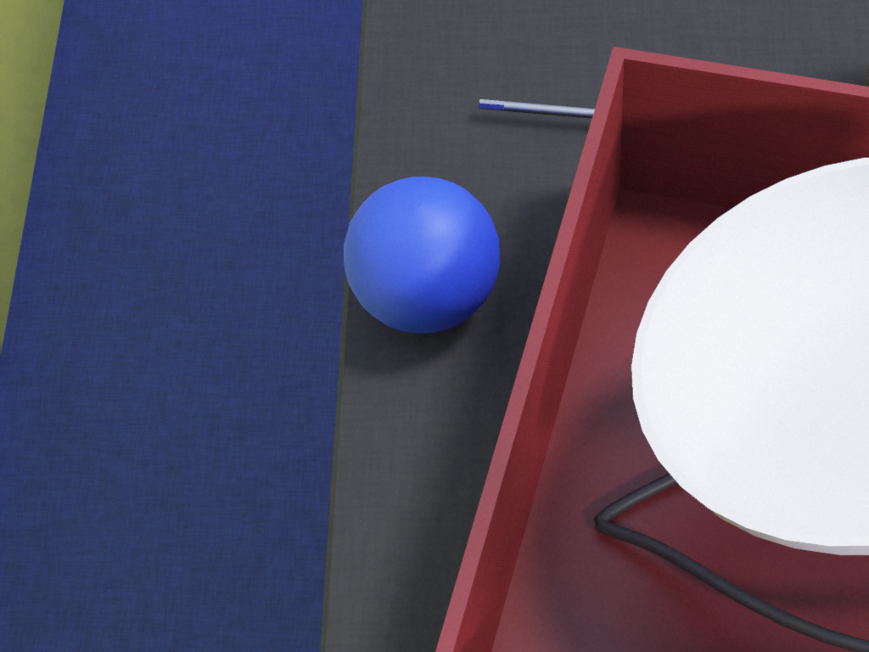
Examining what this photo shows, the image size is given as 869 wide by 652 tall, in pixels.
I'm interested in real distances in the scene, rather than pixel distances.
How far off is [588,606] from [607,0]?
287 millimetres

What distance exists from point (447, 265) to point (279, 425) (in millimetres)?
903

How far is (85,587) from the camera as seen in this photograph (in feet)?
5.22

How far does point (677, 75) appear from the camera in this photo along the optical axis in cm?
79.4

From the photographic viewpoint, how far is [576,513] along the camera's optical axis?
76.5 cm

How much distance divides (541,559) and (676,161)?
16.9 cm

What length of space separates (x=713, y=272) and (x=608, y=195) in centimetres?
9.2

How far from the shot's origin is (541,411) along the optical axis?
74.7 centimetres

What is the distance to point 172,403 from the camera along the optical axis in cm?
168.3

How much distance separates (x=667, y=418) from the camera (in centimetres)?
71.1

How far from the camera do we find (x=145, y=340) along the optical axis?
172.0 centimetres

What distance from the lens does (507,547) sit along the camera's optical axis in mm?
726

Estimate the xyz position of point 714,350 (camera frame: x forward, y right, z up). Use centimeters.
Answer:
(73.7, 9.3, -0.8)

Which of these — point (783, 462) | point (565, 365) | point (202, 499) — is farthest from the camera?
point (202, 499)

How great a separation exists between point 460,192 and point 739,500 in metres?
0.17

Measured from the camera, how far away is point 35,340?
1725 millimetres

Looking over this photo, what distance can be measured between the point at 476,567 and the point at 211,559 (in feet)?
3.12

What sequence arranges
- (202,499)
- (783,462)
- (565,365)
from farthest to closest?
1. (202,499)
2. (565,365)
3. (783,462)

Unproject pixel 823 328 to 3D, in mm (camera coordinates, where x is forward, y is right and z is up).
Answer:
(743, 130, -1)

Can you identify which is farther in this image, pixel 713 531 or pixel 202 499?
pixel 202 499

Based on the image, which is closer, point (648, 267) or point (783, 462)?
point (783, 462)

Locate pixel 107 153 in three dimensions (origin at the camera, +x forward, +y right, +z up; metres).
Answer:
(1.839, -0.271, 0.143)
